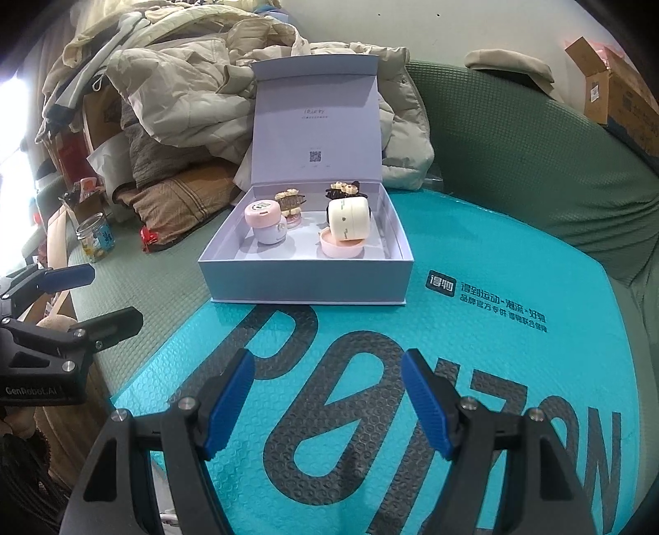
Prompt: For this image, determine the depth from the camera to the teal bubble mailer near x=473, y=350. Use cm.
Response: The depth is 23 centimeters.

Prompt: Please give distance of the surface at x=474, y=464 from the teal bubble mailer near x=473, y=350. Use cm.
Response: I get 21 centimeters.

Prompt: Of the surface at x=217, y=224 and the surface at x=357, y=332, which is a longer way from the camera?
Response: I'd go with the surface at x=217, y=224.

